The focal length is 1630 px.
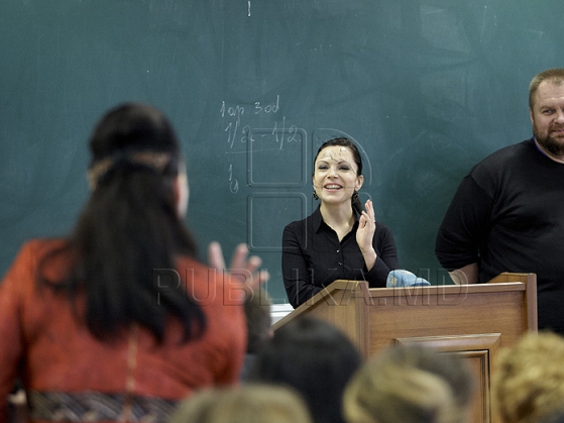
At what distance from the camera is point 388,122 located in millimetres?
8869

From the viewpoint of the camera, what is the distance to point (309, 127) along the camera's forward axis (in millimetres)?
8626

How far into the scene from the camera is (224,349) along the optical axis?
324 cm

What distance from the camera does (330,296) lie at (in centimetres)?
607

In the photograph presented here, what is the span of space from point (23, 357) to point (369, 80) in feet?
18.7

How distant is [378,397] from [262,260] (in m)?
5.78

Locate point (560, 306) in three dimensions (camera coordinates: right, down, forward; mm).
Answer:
(1299, 443, 7564)

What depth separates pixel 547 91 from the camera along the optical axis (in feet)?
26.4

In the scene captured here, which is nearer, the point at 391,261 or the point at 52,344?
the point at 52,344

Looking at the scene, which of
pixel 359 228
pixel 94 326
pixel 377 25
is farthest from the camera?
pixel 377 25

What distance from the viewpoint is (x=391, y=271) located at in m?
7.16

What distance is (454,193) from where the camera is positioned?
359 inches

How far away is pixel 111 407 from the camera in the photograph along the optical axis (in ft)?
10.2

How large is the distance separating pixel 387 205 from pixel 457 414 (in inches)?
235

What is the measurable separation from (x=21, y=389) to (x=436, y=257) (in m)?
4.95

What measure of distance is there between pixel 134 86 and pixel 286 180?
966 millimetres

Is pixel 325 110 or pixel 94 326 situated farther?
pixel 325 110

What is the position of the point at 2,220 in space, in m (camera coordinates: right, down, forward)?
(-1.35, 0.04, 7.87)

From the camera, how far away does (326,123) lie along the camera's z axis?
8.68m

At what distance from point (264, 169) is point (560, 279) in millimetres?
1746

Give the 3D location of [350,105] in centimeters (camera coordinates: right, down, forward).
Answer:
(37, -57, 876)

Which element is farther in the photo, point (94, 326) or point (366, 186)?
point (366, 186)

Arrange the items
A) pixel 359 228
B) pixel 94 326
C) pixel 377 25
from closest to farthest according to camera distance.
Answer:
pixel 94 326, pixel 359 228, pixel 377 25
